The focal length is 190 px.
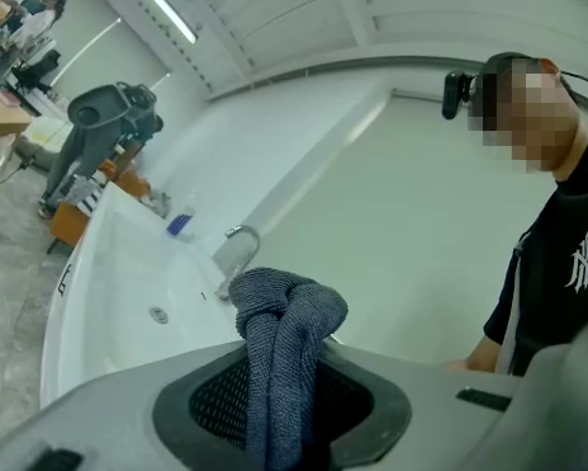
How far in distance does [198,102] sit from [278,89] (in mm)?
2873

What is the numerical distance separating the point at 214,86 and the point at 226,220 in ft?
14.496

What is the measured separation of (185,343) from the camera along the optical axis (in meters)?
0.467

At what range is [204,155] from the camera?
170.7 cm

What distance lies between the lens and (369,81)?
1.241 meters

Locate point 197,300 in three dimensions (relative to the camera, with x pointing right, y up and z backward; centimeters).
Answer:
(-32.1, -21.7, -56.7)

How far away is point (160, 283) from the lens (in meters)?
0.592

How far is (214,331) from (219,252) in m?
0.439

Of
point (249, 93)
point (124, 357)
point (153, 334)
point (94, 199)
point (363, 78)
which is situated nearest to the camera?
point (124, 357)

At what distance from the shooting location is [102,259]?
271mm

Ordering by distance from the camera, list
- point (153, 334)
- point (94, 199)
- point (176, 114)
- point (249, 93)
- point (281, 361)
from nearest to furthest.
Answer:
point (281, 361), point (153, 334), point (94, 199), point (249, 93), point (176, 114)

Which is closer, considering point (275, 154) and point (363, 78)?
point (275, 154)

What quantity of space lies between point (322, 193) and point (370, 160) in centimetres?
34.9

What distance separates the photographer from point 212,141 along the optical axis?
1.863 meters

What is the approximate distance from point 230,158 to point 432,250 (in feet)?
4.643

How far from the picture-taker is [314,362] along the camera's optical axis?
0.254 ft

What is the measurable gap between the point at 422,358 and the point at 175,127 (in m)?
5.064

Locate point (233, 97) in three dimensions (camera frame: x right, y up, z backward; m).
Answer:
(-1.016, 2.514, -2.927)

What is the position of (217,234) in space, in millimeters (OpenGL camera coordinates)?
(-383, 8, -908)

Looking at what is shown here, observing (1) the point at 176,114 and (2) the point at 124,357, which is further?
(1) the point at 176,114

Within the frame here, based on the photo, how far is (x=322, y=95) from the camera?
137.8 cm

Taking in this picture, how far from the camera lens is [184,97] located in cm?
336.2
